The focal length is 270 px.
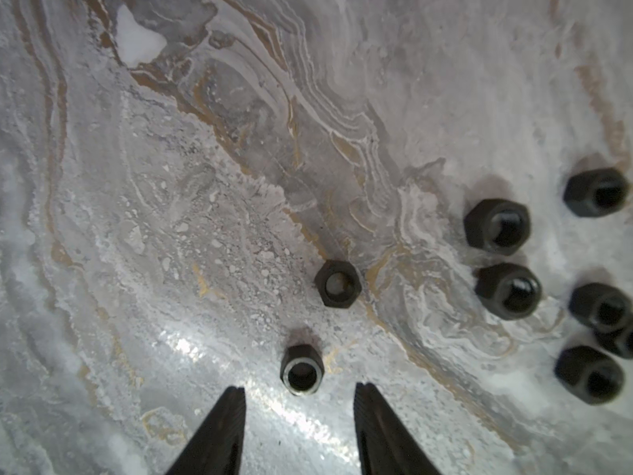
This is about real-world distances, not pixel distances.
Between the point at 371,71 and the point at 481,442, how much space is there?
17.2 cm

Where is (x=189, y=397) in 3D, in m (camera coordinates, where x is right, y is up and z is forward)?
(-0.059, -0.070, 0.119)

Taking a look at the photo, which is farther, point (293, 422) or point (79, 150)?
point (293, 422)

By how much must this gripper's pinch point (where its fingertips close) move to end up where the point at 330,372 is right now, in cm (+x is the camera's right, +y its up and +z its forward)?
(1.3, -0.7, 3.1)

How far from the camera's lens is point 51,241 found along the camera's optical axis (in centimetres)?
10.7

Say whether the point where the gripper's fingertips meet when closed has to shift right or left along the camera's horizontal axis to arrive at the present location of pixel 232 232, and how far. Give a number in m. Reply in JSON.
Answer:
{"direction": "left", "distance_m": 0.031}

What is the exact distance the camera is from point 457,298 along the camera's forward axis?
12.7 cm

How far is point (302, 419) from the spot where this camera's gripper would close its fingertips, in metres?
0.04

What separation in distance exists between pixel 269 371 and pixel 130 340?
6.4 cm

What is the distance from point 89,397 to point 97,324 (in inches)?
1.33

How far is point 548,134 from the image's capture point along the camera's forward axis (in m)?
0.12

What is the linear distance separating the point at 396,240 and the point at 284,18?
9.7 centimetres

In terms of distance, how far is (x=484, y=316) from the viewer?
0.13 m

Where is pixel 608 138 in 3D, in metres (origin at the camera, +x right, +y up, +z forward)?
(0.126, 0.040, 0.125)

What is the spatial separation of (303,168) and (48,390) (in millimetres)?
150

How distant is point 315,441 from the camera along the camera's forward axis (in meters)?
0.13

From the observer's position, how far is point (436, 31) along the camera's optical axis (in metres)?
0.11

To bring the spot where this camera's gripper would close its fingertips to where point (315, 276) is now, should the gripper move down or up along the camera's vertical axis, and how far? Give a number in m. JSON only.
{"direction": "up", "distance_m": 0.036}

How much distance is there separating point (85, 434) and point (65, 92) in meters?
0.14

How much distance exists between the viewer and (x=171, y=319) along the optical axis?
0.378 feet

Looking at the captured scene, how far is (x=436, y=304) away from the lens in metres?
0.13

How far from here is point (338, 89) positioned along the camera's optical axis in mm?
112

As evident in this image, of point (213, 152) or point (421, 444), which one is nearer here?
point (213, 152)

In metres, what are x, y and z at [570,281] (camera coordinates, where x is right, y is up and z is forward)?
(0.117, -0.019, 0.131)
